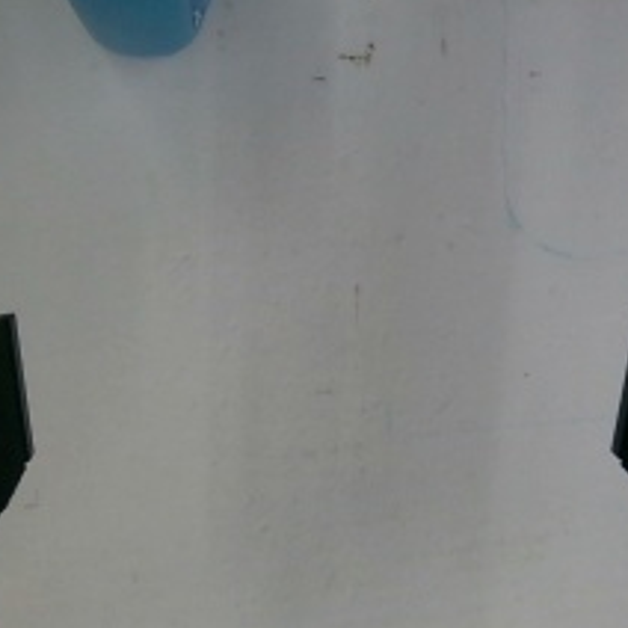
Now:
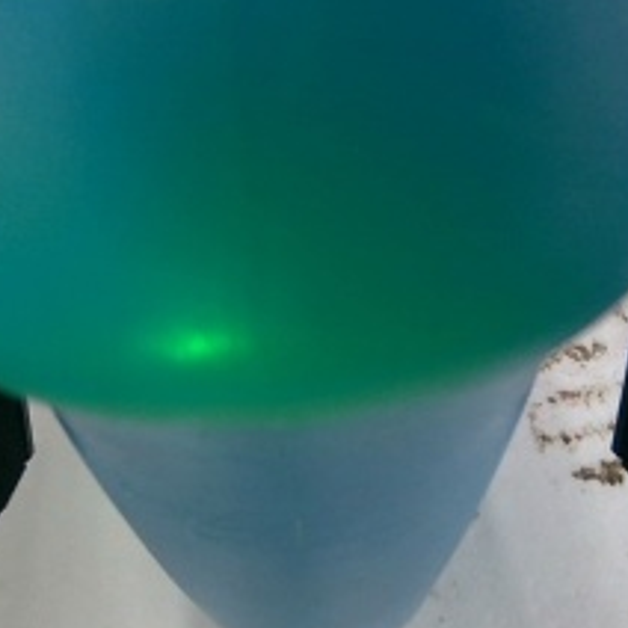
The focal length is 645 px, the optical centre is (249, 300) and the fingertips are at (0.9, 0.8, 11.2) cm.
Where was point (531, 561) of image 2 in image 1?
[286, 19]
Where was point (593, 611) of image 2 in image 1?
[314, 52]
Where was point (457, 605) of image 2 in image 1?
[234, 41]
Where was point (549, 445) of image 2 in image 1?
out of view
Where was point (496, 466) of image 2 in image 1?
out of view
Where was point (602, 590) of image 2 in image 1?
[324, 41]
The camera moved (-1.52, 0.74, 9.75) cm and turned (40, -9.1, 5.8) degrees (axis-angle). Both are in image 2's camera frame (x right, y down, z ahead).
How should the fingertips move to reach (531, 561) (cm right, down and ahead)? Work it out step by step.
Match in image 1: (286, 19)
Lens distortion: small
Corrected for the turn = (286, 19) rotated by (-40, 9.1, -5.8) degrees = (386, 482)
Shift in x = 386 − 531 = -145 px
Pixels from centre = 386 − 249 = 137 px
Depth = (focal length × move right − pixels from centre × move ahead) ÷ shift = (645 × (-1.52) − 137 × 9.75) ÷ (-145) = (-980.4 − 1335.75) ÷ (-145) = -2316.15 ÷ (-145) = 16.0 cm
Right of the camera = (x − centre x) × depth ÷ focal length = (531 − 249) × 16.0 ÷ 645 = 7.0 cm
Down from the camera = (y − centre y) × depth ÷ focal length = (561 − 300) × 16.0 ÷ 645 = 6.5 cm
Offset = (right, down, depth) − fingertips = (7.0, 6.5, 16.0) − (0.9, 0.8, 11.2) = (6.1, 5.7, 4.8) cm
If I closed now, would that point be between the fingertips? no
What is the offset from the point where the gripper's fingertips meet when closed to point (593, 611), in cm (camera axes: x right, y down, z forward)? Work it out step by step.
Match in image 1: (314, 52)
Lens distortion: small
Corrected for the turn = (314, 52) rotated by (-40, 9.1, -5.8) degrees = (420, 510)
Shift in x = 420 − 593 = -173 px
Pixels from centre = 420 − 249 = 171 px
Depth = (focal length × move right − pixels from centre × move ahead) ÷ shift = (645 × (-1.52) − 171 × 9.75) ÷ (-173) = (-980.4 − 1667.25) ÷ (-173) = -2647.65 ÷ (-173) = 15.3 cm
Right of the camera ≈ 8.3 cm
Down from the camera ≈ 7.5 cm
Offset = (right, down, depth) − fingertips = (8.3, 7.5, 15.3) − (0.9, 0.8, 11.2) = (7.4, 6.7, 4.1) cm
If I closed now, would that point be between the fingertips? no
